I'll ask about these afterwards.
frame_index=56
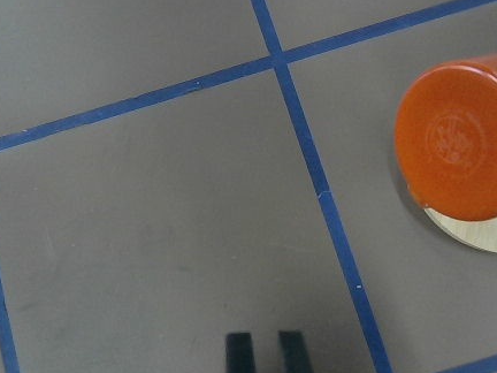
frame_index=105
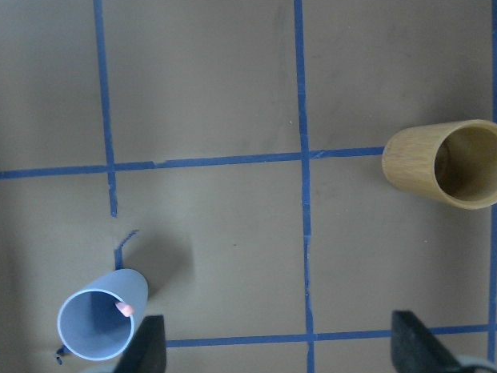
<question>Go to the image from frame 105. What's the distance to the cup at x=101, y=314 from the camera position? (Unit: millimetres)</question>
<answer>444</answer>
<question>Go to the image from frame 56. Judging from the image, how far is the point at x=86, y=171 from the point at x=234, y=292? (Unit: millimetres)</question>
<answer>134</answer>
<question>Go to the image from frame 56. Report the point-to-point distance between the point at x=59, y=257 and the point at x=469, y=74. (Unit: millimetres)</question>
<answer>286</answer>
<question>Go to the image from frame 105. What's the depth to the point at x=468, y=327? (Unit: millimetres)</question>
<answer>487</answer>
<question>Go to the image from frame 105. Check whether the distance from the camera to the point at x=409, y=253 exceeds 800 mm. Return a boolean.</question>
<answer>False</answer>
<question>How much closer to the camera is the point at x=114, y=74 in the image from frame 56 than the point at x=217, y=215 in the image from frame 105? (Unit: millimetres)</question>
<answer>87</answer>
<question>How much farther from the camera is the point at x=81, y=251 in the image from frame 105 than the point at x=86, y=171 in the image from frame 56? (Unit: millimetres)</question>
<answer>106</answer>
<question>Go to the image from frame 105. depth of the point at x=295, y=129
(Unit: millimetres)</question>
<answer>462</answer>
